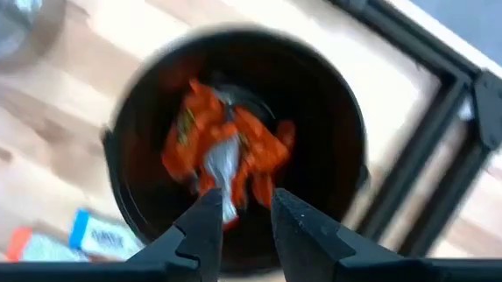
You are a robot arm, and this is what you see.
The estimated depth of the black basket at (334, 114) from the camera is eighteen centimetres.
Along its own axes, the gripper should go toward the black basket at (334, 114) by six centimetres right and two centimetres up.
